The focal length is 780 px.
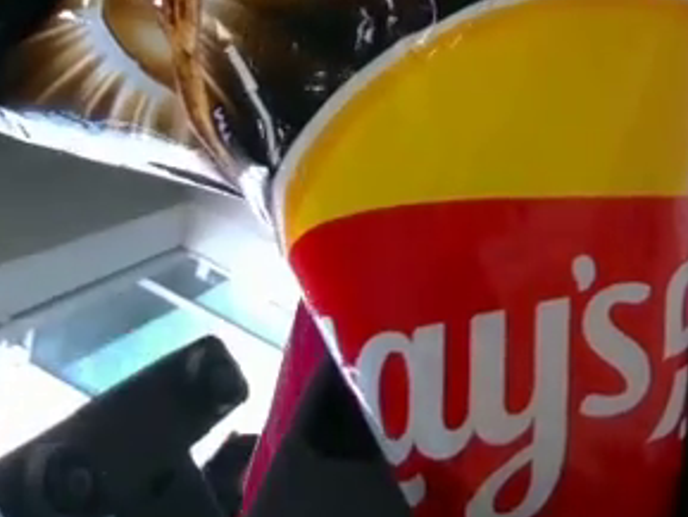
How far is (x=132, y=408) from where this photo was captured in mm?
227

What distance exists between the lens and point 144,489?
223 millimetres

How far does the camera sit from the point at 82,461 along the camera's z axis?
20.9 centimetres

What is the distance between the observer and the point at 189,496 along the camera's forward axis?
0.767 ft
